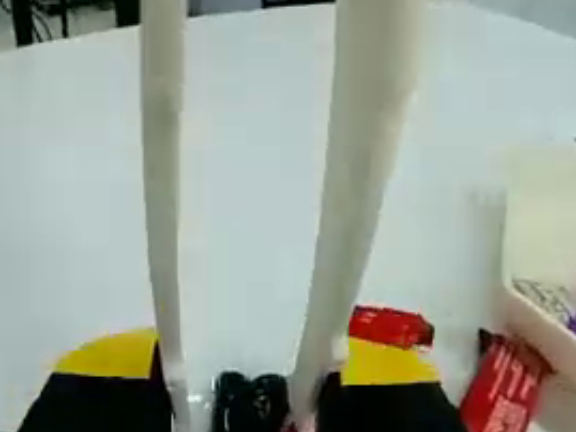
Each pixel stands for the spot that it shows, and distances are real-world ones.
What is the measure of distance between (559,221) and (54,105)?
36.2 centimetres

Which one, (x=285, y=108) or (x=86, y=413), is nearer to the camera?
(x=86, y=413)

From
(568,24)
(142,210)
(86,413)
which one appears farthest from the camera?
(568,24)

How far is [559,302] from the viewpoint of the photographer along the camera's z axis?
0.168 meters

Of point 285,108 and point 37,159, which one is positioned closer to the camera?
point 37,159

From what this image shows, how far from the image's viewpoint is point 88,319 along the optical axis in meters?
0.166

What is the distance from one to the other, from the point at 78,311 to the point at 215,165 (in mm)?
128

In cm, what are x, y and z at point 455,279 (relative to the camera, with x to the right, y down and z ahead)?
(8.0, 3.2, 20.5)

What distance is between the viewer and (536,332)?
149mm

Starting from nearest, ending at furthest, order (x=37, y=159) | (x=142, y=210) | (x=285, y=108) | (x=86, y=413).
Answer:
1. (x=86, y=413)
2. (x=142, y=210)
3. (x=37, y=159)
4. (x=285, y=108)

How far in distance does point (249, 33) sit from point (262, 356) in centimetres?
44.5

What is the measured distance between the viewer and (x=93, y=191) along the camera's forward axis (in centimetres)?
23.3

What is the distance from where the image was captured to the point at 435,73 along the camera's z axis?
1.489 ft

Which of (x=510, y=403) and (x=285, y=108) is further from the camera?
(x=285, y=108)

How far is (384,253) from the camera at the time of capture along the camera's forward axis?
218 mm

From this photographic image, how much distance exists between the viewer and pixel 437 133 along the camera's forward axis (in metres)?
0.331

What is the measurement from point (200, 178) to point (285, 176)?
0.164 feet

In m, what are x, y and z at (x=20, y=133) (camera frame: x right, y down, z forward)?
(-0.186, -0.052, 0.273)

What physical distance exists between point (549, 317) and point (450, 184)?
0.144 m

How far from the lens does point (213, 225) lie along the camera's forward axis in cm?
22.3

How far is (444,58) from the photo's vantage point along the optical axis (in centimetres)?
50.8

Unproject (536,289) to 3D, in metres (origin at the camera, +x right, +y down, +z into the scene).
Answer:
(0.111, 0.037, 0.180)

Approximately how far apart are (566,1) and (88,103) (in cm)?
257.5
